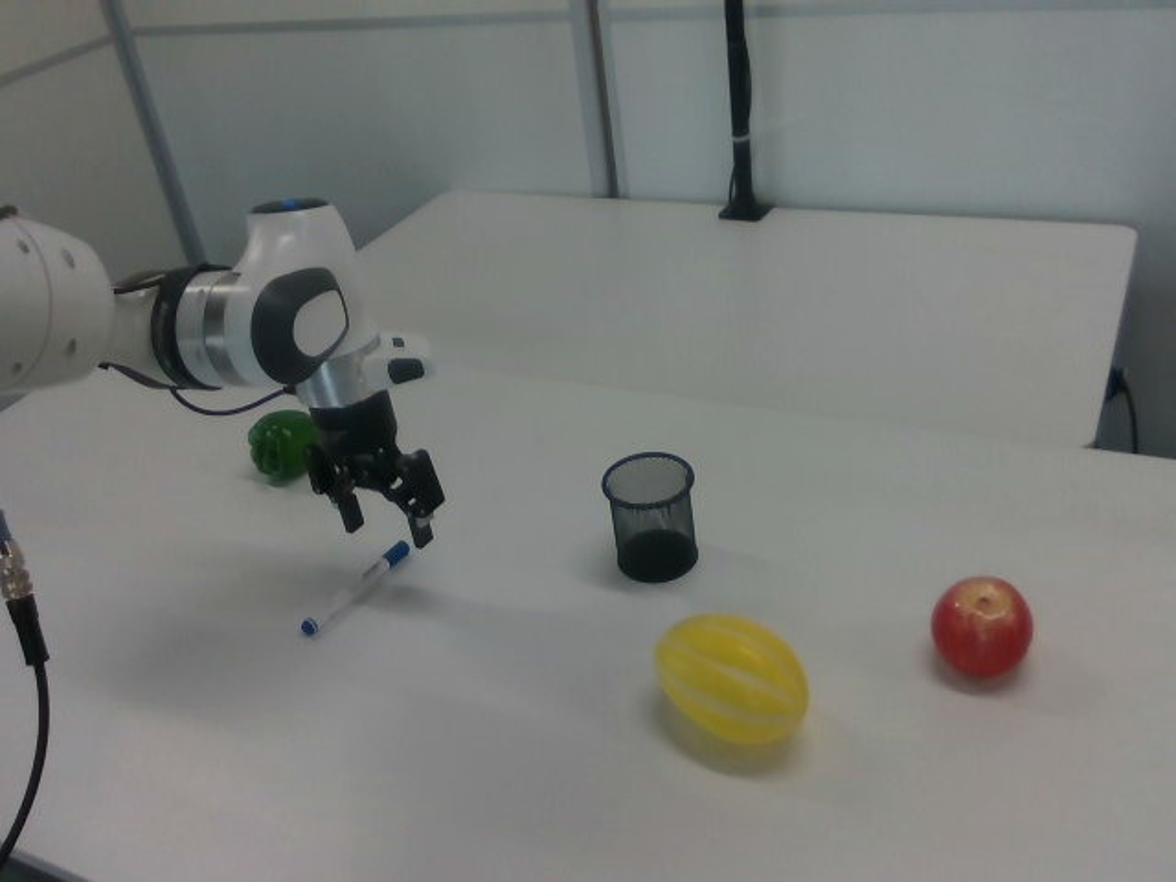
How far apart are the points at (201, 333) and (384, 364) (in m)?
0.174
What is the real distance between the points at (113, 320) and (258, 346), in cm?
16.5
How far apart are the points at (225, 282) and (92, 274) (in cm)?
20.1
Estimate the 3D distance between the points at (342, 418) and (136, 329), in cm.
19.5
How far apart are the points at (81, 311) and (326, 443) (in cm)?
37.0
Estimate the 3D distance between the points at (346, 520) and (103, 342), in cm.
44.7
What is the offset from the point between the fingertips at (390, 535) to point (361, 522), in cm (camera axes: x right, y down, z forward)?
-3.5, -1.1, 2.5
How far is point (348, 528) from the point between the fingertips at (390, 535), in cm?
4.8
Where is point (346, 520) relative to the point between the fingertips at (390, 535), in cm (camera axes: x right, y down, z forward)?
-4.6, -1.4, 0.8
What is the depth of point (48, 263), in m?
0.670
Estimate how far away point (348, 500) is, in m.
1.131
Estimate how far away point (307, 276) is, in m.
0.919
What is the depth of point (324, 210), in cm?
95.1
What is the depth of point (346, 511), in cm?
113.1
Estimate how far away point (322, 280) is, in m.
0.929
